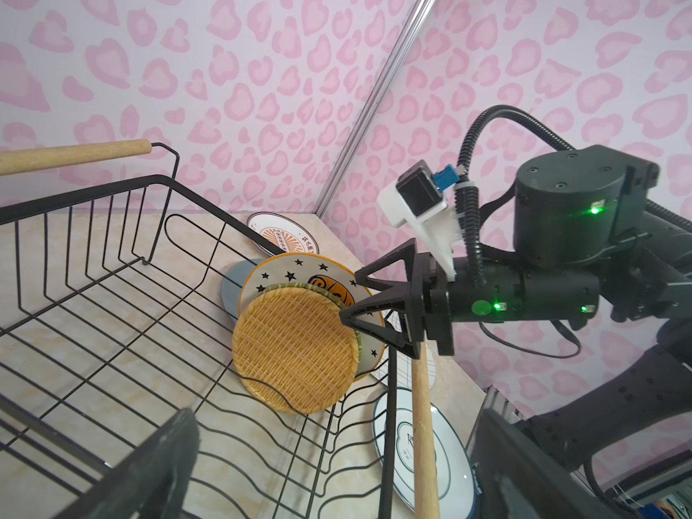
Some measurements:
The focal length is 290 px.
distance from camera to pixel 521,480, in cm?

Around 7.4 cm

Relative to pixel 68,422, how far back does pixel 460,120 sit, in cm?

Around 48.4 cm

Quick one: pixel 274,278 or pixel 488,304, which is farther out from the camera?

Pixel 274,278

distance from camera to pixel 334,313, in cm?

Around 38.6 cm

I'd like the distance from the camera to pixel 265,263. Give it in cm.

Around 39.1 cm

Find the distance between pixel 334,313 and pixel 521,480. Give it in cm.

Around 31.8 cm

